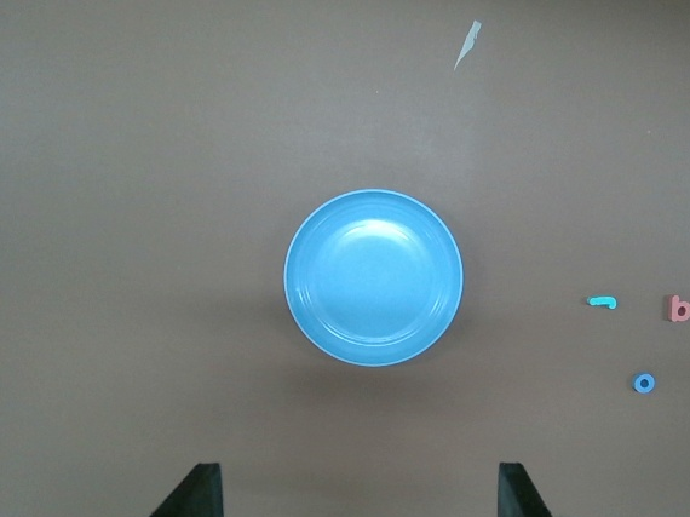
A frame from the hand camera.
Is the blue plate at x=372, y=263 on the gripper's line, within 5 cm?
Nope.

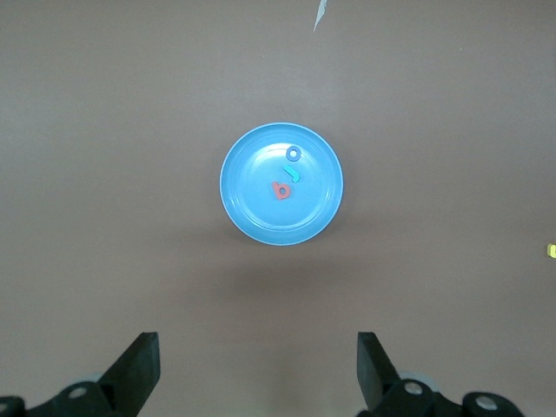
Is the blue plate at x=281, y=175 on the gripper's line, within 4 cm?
Nope.

